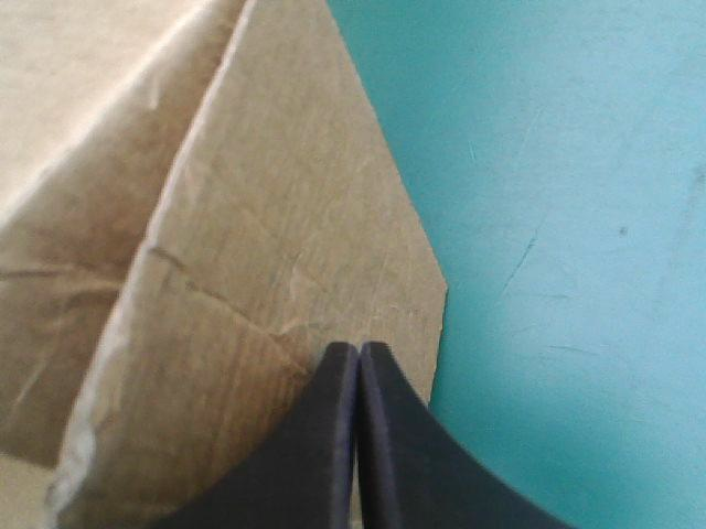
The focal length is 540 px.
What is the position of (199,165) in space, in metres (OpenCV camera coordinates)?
(-0.023, -0.011, 0.083)

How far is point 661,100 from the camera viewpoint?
23.3cm

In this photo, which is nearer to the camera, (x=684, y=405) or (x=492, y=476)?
(x=492, y=476)

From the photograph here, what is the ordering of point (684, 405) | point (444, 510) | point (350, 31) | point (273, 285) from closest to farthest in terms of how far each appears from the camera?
1. point (444, 510)
2. point (273, 285)
3. point (684, 405)
4. point (350, 31)

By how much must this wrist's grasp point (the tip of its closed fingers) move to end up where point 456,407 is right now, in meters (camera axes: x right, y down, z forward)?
(0.043, 0.039, 0.110)

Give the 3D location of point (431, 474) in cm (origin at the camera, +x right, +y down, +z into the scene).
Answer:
(1.0, 3.1, 7.1)

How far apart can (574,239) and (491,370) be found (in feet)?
0.216

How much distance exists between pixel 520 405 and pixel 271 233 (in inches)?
6.42

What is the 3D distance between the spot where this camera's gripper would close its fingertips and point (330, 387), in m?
0.027

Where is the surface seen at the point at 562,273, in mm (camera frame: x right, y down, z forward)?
(89, 15, 231)

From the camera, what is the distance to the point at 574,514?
0.680 ft

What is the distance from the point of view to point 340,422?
8.6cm

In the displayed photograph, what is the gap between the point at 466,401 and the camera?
232mm

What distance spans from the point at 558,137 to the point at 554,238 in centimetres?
4.7

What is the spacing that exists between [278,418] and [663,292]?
0.567ft

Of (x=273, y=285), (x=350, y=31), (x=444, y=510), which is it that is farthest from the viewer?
(x=350, y=31)

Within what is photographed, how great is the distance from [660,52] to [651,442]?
16.2cm

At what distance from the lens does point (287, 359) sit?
4.38 inches

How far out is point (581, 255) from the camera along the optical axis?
0.230 meters

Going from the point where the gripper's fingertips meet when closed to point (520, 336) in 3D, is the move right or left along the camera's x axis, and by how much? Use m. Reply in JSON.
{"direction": "right", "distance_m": 0.070}

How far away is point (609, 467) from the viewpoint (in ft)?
0.680

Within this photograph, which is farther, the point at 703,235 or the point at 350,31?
the point at 350,31

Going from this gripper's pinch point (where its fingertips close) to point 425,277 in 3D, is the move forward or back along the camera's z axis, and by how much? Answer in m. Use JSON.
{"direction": "forward", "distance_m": 0.086}

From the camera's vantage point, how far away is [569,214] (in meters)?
0.236

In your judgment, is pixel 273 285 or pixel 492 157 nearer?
pixel 273 285

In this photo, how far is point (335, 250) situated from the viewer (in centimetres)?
12.9
